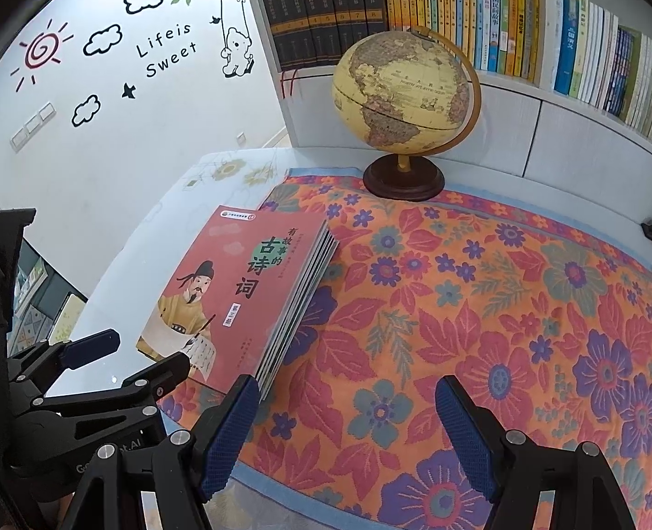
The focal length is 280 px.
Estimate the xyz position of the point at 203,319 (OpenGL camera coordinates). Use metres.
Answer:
(-0.131, -0.054, -0.277)

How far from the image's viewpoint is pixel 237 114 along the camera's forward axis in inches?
71.02

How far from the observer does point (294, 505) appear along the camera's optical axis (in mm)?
194

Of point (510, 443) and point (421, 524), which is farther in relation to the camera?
point (421, 524)

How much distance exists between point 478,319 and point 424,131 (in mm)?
233

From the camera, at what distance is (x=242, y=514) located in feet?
0.630

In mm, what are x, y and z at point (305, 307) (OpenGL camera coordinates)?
(-24, -47, -318)

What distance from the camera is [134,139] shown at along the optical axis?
1129 mm

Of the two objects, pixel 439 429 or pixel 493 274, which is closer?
pixel 439 429

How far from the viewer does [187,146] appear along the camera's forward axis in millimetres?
1484

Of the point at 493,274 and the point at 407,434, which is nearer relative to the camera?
the point at 407,434

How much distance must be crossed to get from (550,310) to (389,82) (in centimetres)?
32.8

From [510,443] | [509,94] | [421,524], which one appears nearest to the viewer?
[510,443]

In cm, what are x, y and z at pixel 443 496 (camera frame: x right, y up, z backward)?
(10.4, -20.5, -17.3)

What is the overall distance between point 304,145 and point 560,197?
0.549 meters

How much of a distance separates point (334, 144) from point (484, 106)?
321mm

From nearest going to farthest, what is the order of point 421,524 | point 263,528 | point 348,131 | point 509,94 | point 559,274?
point 421,524, point 263,528, point 559,274, point 509,94, point 348,131

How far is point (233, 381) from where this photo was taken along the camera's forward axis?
0.741ft

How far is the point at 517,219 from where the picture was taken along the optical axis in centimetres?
36.9

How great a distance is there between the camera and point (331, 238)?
0.356 m

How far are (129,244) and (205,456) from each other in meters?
0.647

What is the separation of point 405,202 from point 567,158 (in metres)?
0.349

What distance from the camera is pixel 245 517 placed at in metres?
0.189
